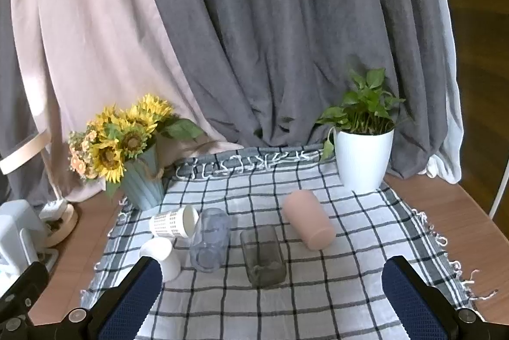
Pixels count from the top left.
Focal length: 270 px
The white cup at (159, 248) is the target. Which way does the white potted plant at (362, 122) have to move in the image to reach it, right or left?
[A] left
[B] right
[A]

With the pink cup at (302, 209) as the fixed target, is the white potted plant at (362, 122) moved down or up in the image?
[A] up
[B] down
[B]

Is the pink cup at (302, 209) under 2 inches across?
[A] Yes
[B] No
[B]

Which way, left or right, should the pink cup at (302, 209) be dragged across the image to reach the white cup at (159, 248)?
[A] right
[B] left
[B]

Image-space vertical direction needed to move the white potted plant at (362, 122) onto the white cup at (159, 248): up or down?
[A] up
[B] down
[B]

